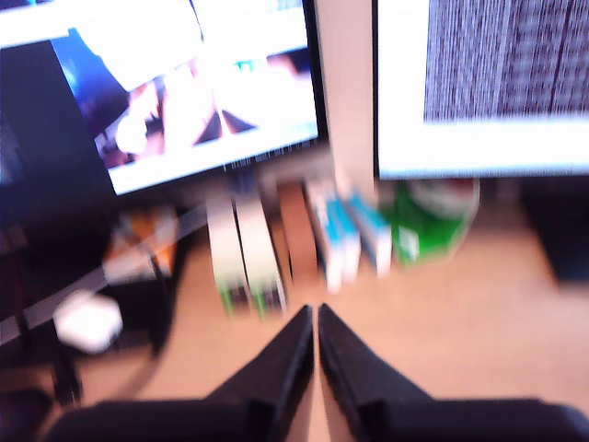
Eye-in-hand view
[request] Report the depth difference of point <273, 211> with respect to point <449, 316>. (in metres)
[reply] It's 0.117 m farther away.
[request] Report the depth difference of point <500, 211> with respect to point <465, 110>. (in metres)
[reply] It's 0.145 m farther away.
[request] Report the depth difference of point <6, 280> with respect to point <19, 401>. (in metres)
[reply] It's 0.120 m farther away.
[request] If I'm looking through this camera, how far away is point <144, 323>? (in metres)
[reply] Its depth is about 0.412 m.
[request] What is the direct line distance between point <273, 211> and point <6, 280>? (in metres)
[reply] 0.306 m
